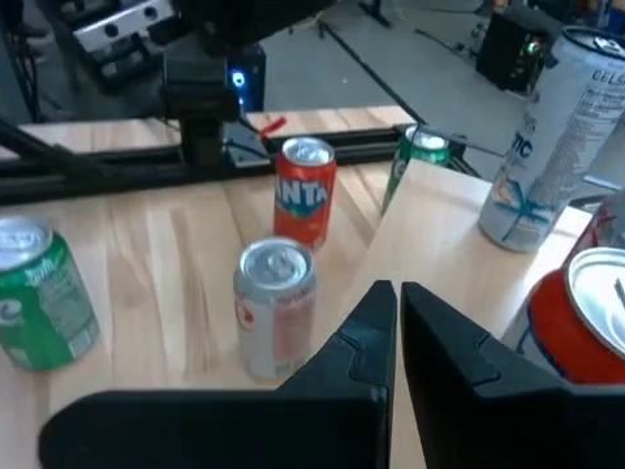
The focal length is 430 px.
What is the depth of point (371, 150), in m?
0.686
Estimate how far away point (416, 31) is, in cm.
420.9
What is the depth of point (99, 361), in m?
0.363
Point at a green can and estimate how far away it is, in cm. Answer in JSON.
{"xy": [20, 278], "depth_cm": 28.2}
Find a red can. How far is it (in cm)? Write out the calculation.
Position in the image: (306, 164)
Endpoints: (276, 192), (331, 194)
Size in pixels = √((331 - 276)² + (194 - 192)²) = 55 px
Actual size ≈ 5.8 cm
Depth = focal length × actual size / size in pixels = 430 × 5.8 / 55 = 45.3 cm
